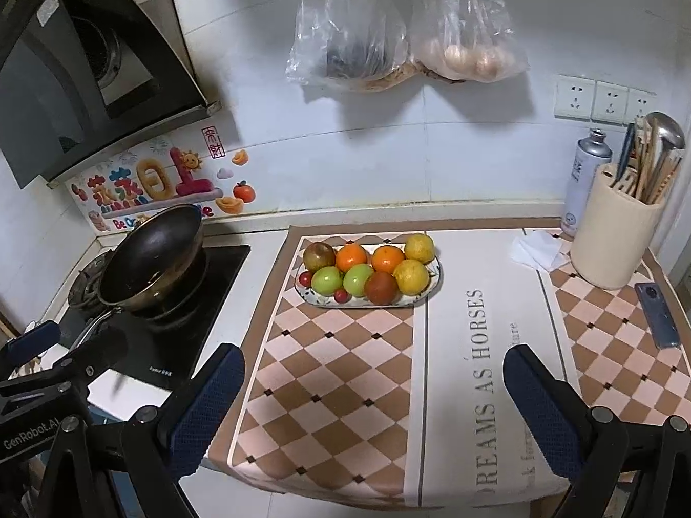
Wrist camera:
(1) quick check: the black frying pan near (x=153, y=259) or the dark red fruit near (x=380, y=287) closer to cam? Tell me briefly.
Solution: the dark red fruit
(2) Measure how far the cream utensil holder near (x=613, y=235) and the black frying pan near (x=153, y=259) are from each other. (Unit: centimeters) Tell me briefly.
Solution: Looks like 99.6 cm.
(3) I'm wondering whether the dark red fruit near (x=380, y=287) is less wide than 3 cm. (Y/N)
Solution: N.
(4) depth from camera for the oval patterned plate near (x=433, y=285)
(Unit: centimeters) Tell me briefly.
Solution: Maybe 55.0 cm.
